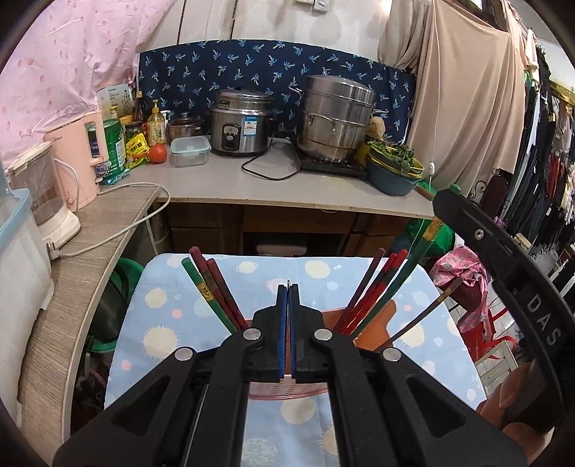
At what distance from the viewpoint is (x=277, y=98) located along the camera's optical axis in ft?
3.048

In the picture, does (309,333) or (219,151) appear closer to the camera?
(309,333)

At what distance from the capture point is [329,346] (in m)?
0.070

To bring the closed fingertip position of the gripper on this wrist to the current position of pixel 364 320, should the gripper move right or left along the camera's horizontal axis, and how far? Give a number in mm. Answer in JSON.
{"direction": "right", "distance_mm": 76}

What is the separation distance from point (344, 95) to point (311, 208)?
0.415 m

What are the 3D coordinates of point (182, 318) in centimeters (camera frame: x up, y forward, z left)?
(-14.6, 32.9, 18.2)

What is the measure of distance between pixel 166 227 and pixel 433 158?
1.395 meters

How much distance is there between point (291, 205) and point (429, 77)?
1008 millimetres

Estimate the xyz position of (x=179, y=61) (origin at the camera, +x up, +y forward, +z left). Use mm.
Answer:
(820, 720, 520)

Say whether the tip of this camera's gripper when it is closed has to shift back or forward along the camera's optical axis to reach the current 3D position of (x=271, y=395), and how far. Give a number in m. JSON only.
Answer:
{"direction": "forward", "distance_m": 0.110}

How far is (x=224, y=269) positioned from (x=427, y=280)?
1.618ft

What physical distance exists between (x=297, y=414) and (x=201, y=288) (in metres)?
0.240

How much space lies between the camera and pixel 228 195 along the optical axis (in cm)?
58.9

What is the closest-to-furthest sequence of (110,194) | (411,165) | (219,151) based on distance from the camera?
(110,194) < (411,165) < (219,151)

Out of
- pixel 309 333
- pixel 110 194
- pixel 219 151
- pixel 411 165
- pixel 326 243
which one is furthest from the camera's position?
pixel 326 243

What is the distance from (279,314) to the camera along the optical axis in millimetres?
94

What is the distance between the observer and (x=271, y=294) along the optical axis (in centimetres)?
40.0

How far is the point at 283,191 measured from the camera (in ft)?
2.142

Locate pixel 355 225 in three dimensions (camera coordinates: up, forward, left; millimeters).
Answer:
(30, 876, -274)

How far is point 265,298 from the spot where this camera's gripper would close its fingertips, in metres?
0.278

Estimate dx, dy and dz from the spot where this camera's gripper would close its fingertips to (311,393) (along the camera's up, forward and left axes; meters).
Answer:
(-0.195, 0.124, -0.033)

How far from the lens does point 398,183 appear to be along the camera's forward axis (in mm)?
730

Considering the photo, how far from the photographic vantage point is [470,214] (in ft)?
0.282

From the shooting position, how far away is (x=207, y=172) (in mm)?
684

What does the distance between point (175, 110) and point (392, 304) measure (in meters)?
1.209

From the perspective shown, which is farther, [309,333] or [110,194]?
[110,194]

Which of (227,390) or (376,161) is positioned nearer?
(227,390)
